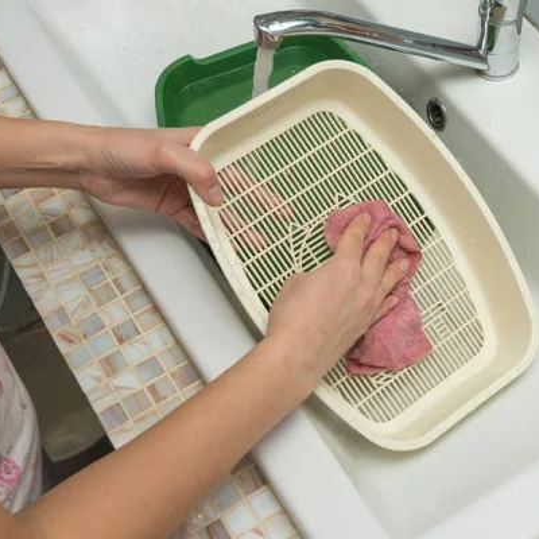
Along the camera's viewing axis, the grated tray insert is 44.0 inches out.
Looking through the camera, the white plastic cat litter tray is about 45.6 inches away.
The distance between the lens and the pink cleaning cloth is 42.5 inches.
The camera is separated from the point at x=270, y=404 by 37.9 inches.
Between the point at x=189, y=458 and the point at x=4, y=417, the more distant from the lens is the point at x=4, y=417.
